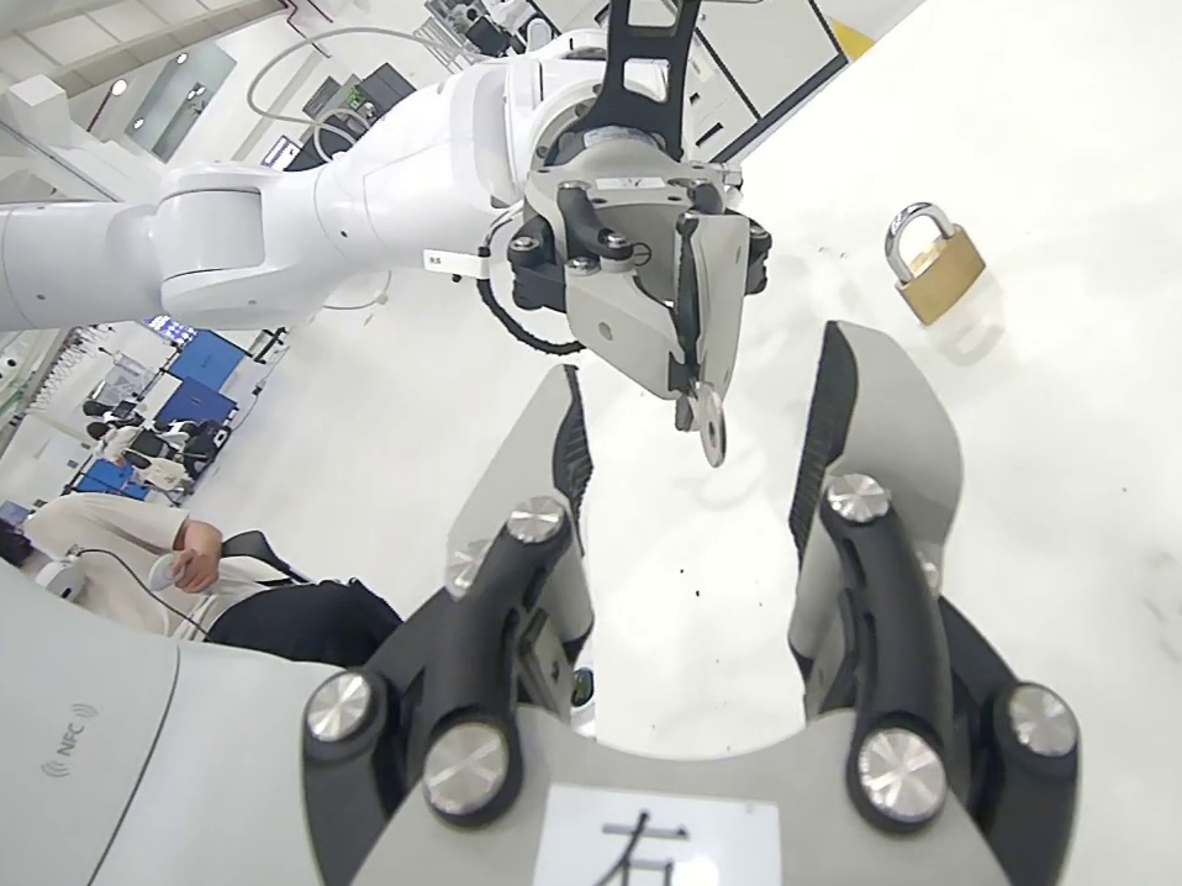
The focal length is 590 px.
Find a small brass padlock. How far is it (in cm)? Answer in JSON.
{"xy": [937, 267], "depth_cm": 29.7}
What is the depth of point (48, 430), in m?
4.56
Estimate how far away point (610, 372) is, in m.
0.54
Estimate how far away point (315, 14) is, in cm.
563.4
